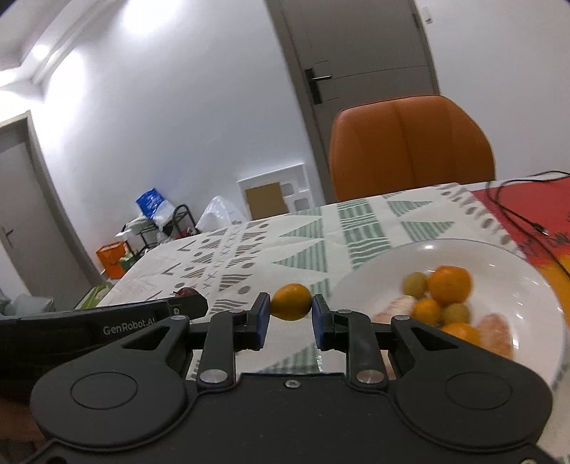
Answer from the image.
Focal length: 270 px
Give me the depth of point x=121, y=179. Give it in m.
1.907
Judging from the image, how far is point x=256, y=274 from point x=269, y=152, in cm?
143.7
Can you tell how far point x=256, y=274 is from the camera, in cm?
35.3
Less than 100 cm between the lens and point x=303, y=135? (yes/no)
no
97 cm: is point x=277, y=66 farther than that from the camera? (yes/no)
yes
